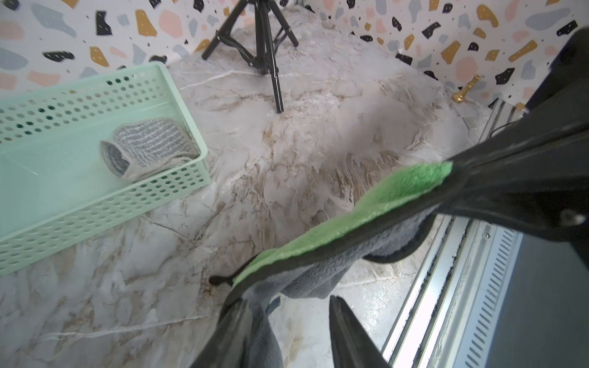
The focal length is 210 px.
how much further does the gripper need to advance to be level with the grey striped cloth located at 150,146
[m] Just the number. 0.320
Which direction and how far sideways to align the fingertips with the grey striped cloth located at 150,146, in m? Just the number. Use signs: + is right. -0.265
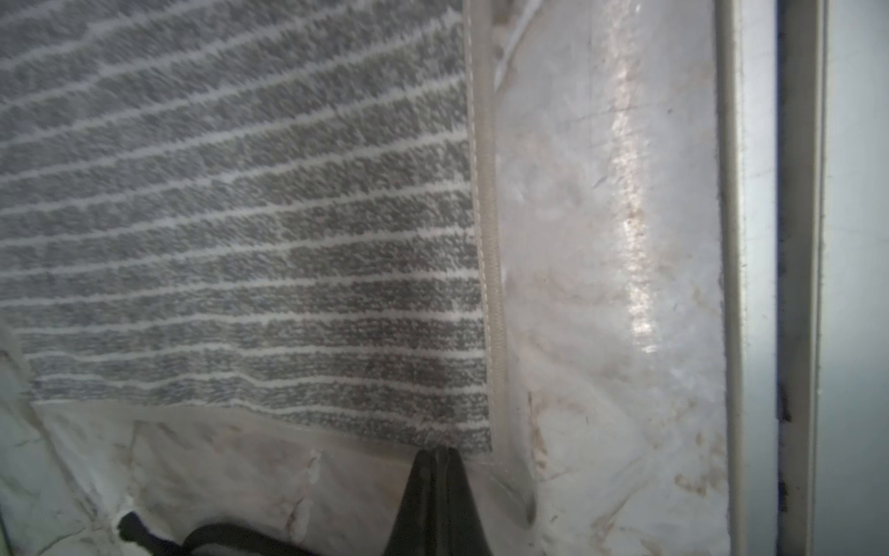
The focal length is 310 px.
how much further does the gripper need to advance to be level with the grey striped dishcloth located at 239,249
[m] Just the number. 0.047
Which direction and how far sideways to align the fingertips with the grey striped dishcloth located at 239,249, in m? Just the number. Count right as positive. -0.075
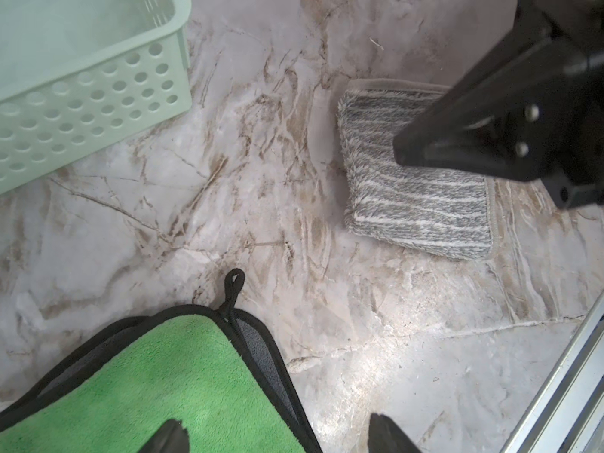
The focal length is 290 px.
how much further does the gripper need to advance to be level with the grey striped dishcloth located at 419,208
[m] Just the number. 0.175
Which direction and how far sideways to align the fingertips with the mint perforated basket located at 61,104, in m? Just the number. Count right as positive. -0.129
